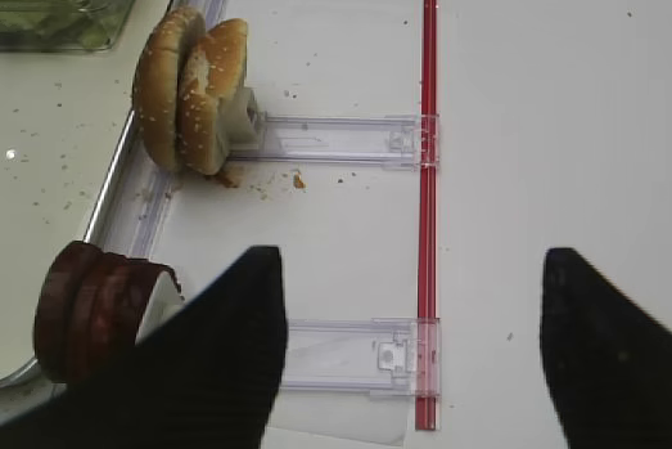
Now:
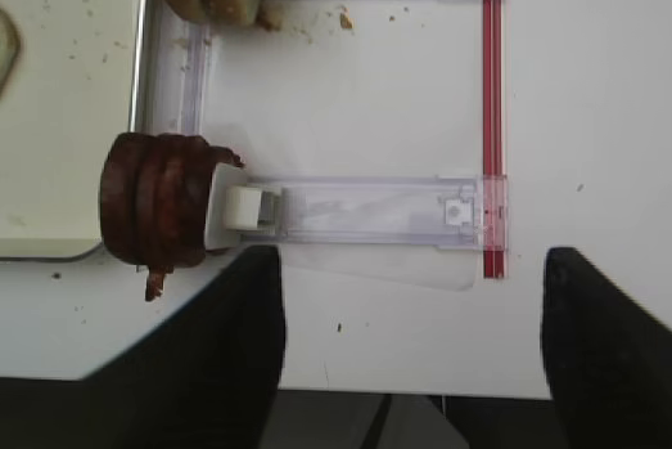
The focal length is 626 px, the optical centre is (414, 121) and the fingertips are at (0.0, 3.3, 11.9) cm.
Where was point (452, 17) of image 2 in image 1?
[394, 182]
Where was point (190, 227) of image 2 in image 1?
[122, 333]
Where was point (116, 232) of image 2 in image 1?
[46, 331]
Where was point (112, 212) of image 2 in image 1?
[47, 310]
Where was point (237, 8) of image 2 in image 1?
[206, 146]
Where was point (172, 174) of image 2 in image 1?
[117, 280]
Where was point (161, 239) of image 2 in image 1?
[89, 347]
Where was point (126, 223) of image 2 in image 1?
[59, 327]
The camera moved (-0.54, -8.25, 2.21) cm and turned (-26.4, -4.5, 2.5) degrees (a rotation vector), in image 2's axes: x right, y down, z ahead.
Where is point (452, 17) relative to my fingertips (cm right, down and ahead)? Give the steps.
Match in image 1: (394, 182)
Lens distortion: small
Without the rotation = (394, 182) rotated by (26.4, 4.5, -2.5) degrees = (441, -118)
Disparity in y = -118 - 17 = -135 px
Pixels from centre = -118 - 121 = -239 px
Depth = (focal length × move down - pixels from centre × move ahead) / disparity = (626 × (-8.25) - (-239) × 2.21) / (-135) = (-5164.5 - (-528.19)) / (-135) = -4636.31 / (-135) = 34.3 cm
Right of the camera = (x - centre x) × depth / focal length = (452 - 414) × 34.3 / 626 = 2.1 cm
Down from the camera = (y - centre y) × depth / focal length = (17 - 121) × 34.3 / 626 = -5.7 cm
Offset = (right, down, depth) - fingertips = (2.1, -5.7, 34.3) - (0.0, 3.3, 11.9) = (2.1, -9.0, 22.4) cm
Between the fingers? no
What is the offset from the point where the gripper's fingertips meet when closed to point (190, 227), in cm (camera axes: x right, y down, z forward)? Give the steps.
Match in image 1: (122, 333)
Lens distortion: small
Without the rotation = (122, 333) rotated by (26.4, 4.5, -2.5) degrees = (195, 45)
Disparity in y = 45 - 227 = -182 px
Pixels from centre = 45 - 121 = -76 px
Depth = (focal length × move down - pixels from centre × move ahead) / disparity = (626 × (-8.25) - (-76) × 2.21) / (-182) = (-5164.5 - (-167.96)) / (-182) = -4996.54 / (-182) = 27.5 cm
Right of the camera = (x - centre x) × depth / focal length = (190 - 414) × 27.5 / 626 = -9.8 cm
Down from the camera = (y - centre y) × depth / focal length = (227 - 121) × 27.5 / 626 = 4.7 cm
Offset = (right, down, depth) - fingertips = (-9.8, 4.7, 27.5) - (0.0, 3.3, 11.9) = (-9.8, 1.4, 15.6) cm
Between the fingers? no
